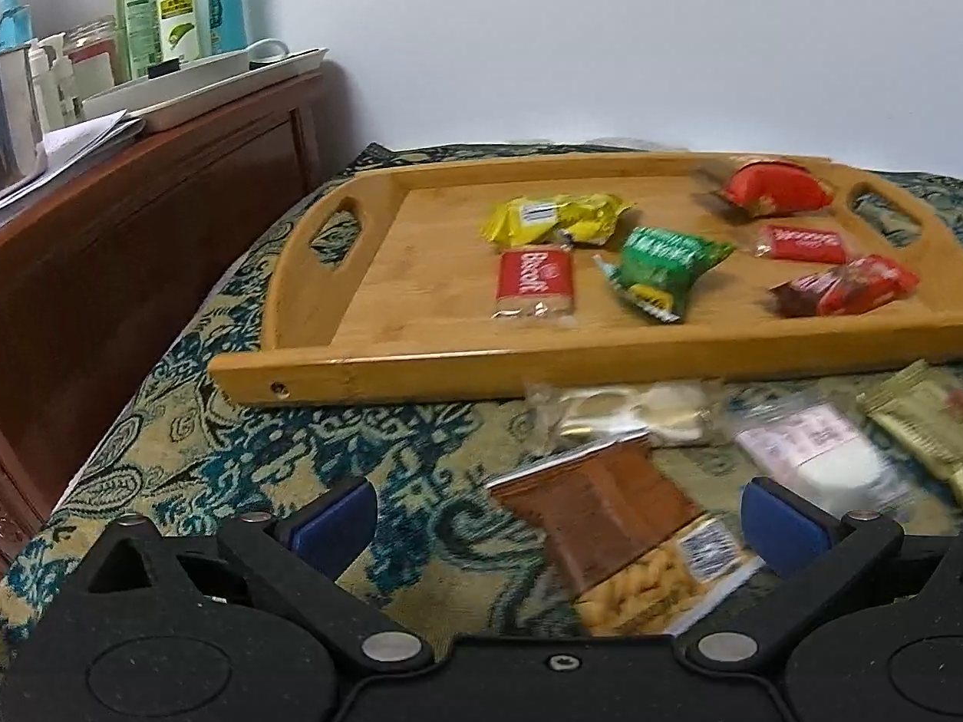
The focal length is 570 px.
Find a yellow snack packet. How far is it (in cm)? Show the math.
Location: (585, 217)
Opposite edges: (487, 221), (618, 219)
Size in the image = √((618 − 487)² + (221 − 219)²) = 131 px
Actual size ≈ 7.0 cm
Distance = focal length × actual size / size in the image = 570 × 7.0 / 131 = 30.5 cm
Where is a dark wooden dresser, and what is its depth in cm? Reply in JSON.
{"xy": [77, 297], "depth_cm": 23.6}
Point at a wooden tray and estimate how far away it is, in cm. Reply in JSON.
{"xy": [393, 324], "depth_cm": 25.3}
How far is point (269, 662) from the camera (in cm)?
5.2
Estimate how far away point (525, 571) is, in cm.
15.8
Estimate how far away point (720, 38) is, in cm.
53.6
